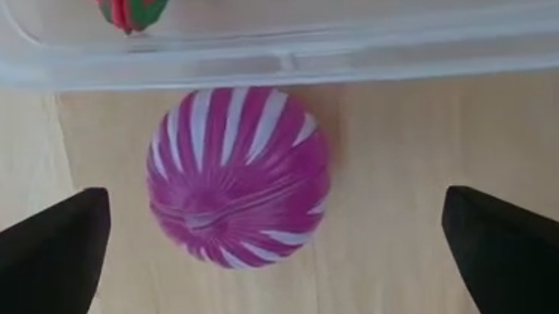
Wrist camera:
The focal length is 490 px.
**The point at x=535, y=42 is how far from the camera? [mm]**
Somewhere near 132 mm.

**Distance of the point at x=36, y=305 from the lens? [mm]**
Approximately 74 mm.

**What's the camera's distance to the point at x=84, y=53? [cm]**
I'd say 16.7 cm.

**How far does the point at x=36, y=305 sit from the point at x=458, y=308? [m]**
The distance is about 0.133 m.

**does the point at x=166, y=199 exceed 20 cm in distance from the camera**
no

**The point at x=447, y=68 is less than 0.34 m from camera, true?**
yes

